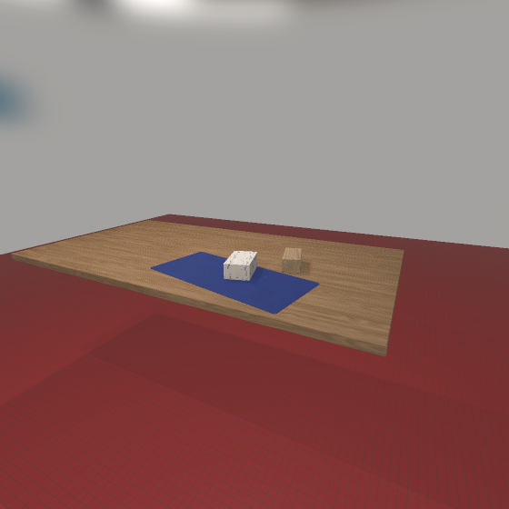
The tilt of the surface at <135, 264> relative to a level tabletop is 0 degrees.
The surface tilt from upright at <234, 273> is 0 degrees.
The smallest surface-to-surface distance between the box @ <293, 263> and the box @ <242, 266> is 4 inches.
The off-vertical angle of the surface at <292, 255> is 88 degrees.
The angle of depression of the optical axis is 18 degrees.
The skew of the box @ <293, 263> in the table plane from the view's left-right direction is 79 degrees.
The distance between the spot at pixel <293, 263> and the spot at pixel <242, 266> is 7 inches.
